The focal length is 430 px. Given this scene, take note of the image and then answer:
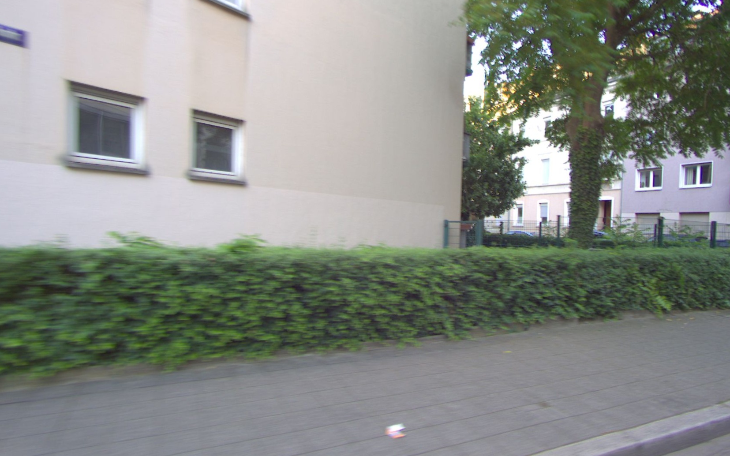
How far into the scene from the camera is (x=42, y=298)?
4.07 metres

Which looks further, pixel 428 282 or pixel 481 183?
pixel 481 183

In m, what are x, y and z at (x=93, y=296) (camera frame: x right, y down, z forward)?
(-2.39, 0.58, 3.97)

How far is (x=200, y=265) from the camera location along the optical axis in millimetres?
4374

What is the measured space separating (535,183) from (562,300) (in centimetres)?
3178

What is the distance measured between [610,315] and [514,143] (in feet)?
45.2

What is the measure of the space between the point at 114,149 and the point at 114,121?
452mm

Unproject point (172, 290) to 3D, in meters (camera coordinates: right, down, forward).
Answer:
(-1.82, 0.58, 4.23)

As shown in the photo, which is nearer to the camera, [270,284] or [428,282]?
[270,284]

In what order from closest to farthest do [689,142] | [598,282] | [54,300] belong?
[54,300]
[598,282]
[689,142]

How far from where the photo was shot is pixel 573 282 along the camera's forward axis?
245 inches

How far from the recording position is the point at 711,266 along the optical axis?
25.5 feet

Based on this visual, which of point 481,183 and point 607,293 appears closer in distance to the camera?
point 607,293

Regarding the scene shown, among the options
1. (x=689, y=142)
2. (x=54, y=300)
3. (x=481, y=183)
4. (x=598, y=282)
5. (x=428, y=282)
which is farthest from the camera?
(x=481, y=183)

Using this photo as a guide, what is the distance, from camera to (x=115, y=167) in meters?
6.47

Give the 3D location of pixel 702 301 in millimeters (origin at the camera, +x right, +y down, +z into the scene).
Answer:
(6394, 1344, 7848)

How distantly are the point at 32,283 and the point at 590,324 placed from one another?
7071 millimetres

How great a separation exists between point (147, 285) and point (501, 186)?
703 inches

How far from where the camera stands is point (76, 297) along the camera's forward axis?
3922mm

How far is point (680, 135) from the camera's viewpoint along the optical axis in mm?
11721

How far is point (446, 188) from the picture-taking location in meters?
12.5

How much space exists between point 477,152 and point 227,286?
659 inches

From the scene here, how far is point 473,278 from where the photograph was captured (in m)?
5.71
